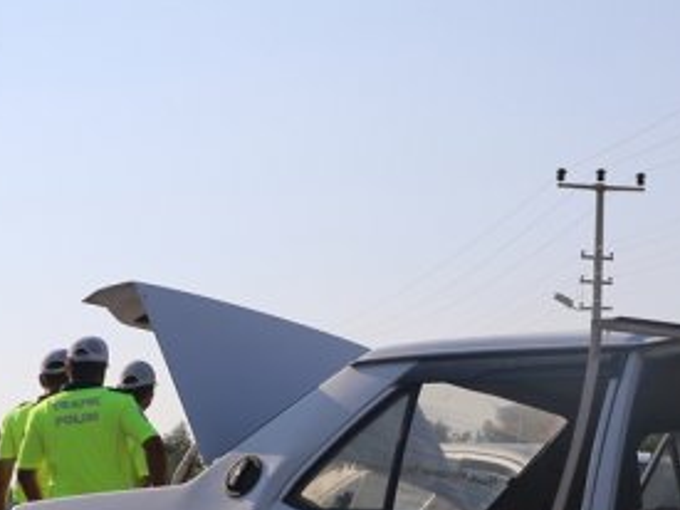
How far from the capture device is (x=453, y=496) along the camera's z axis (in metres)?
7.92

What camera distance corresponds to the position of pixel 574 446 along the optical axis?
6.76 m

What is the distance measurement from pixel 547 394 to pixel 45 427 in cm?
399

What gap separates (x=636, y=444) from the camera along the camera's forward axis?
24.4 feet

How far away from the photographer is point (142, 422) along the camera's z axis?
448 inches

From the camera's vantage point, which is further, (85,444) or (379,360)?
(85,444)

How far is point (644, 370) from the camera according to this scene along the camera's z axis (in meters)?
7.54

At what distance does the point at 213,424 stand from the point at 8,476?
3.47 m

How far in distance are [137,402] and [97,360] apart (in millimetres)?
414

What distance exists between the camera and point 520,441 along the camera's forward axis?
794cm

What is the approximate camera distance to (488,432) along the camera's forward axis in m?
8.02

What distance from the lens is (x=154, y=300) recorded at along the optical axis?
371 inches

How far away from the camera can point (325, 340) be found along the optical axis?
9703mm

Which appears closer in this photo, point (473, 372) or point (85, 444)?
point (473, 372)

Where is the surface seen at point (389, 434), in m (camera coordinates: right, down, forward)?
(0.17, 0.61, 8.17)

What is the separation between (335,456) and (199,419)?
0.92 meters

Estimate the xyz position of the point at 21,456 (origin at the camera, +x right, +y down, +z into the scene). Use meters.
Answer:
(-1.53, 0.97, 11.48)

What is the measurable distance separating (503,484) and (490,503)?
3.2 inches

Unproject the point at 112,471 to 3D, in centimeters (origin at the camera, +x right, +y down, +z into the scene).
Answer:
(-107, 102, 1126)

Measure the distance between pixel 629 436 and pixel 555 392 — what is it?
0.60 m
